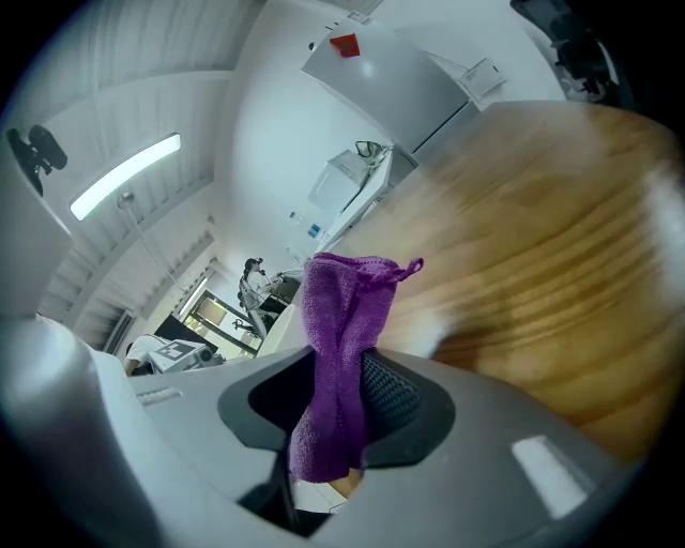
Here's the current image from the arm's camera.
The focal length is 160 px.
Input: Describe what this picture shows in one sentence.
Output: A gripper holds a purple cloth beside a wooden surface in a white-walled room with a fridge, a long ceiling light and a person sitting in the background.
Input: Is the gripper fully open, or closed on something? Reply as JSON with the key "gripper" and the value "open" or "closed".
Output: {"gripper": "closed"}
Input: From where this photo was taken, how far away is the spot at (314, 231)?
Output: 31.1 inches
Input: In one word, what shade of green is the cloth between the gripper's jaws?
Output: Purple
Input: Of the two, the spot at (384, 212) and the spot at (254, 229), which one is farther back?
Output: The spot at (254, 229)
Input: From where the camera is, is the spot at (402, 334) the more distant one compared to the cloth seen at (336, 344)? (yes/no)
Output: Yes
